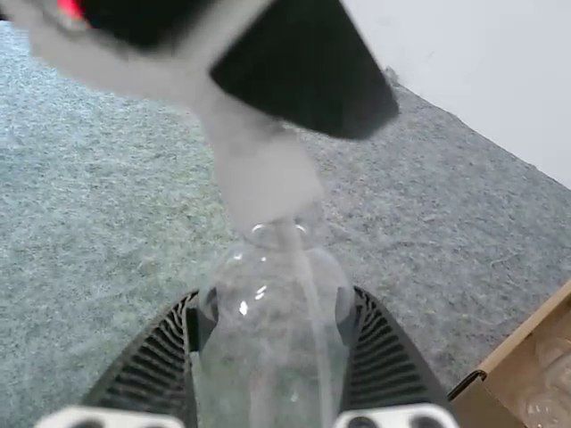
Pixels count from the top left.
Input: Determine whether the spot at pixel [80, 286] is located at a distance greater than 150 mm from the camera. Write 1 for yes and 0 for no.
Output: 1
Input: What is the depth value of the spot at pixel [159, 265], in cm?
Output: 24.8 cm
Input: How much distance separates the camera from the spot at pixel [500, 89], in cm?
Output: 40.8 cm
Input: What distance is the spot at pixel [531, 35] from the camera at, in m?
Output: 0.377 m
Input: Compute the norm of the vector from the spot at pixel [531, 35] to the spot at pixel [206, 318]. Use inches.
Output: 16.2 in
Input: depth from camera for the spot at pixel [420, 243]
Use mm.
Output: 293 mm
